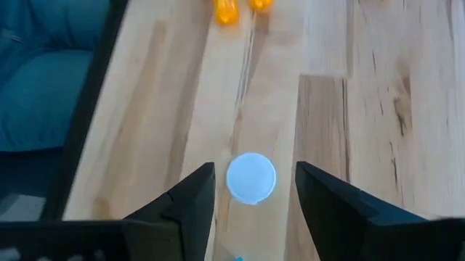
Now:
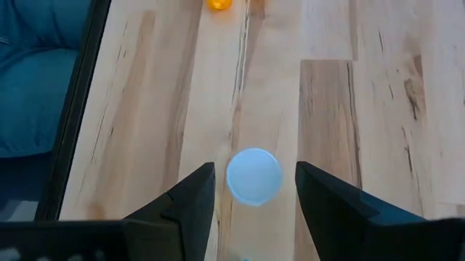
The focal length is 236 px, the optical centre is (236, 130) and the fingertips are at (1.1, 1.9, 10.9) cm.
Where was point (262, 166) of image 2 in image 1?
[259, 169]
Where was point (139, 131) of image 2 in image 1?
[146, 133]
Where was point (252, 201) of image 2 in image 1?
[249, 201]
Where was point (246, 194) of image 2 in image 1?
[244, 195]
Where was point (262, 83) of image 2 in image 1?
[263, 94]
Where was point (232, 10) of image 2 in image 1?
[239, 25]
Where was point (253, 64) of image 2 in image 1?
[256, 75]
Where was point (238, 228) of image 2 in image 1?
[234, 228]
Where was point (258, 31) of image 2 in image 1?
[262, 46]
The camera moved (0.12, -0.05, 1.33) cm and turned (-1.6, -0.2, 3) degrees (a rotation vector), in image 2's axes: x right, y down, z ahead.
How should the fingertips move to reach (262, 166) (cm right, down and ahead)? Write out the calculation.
Match in image 1: (259, 169)
Lens distortion: small
Corrected for the turn = (259, 169) rotated by (1.6, 0.2, -3) degrees = (262, 161)
Disparity in y = 161 − 166 = -5 px, too small to triangulate
Estimated depth ≈ 11.0 cm
Right of the camera = (x − centre x) × depth / focal length = (262 − 236) × 11.0 / 236 = 1.2 cm
Down from the camera = (y − centre y) × depth / focal length = (166 − 130) × 11.0 / 236 = 1.7 cm
From the fingertips = (right, down, depth) − fingertips = (1.2, 1.7, 11.0) − (1.1, 1.9, 10.9) = (0.1, -0.2, 0.1) cm
Between the fingers? yes
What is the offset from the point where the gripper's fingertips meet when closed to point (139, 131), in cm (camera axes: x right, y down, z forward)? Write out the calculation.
Match in image 1: (146, 133)
Lens distortion: small
Corrected for the turn = (146, 133) rotated by (1.6, 0.2, -3) degrees = (147, 131)
Disparity in x = 147 − 139 = 8 px, too small to triangulate
Estimated depth ≈ 19.1 cm
Right of the camera = (x − centre x) × depth / focal length = (139 − 236) × 19.1 / 236 = -7.9 cm
Down from the camera = (y − centre y) × depth / focal length = (131 − 130) × 19.1 / 236 = 0.1 cm
From the fingertips = (right, down, depth) − fingertips = (-7.9, 0.1, 19.1) − (1.1, 1.9, 10.9) = (-9.0, -1.8, 8.2) cm
Between the fingers? no
